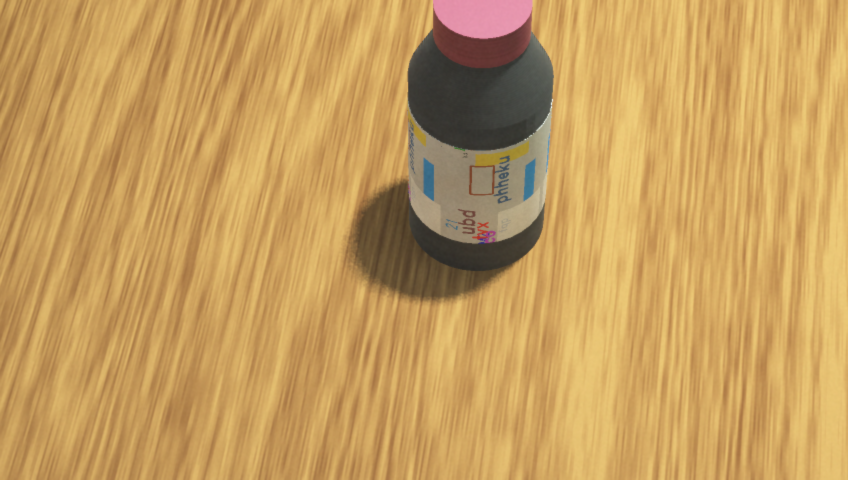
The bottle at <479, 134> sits 657 mm from the camera.
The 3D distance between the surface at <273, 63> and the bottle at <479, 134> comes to 137 mm.
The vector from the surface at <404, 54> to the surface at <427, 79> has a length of 117 mm.
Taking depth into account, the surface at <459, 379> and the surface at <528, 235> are 57 mm apart.
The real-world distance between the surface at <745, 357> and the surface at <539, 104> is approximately 109 mm.
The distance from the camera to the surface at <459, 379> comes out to 685 mm.
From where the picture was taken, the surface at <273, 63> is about 770 mm away.
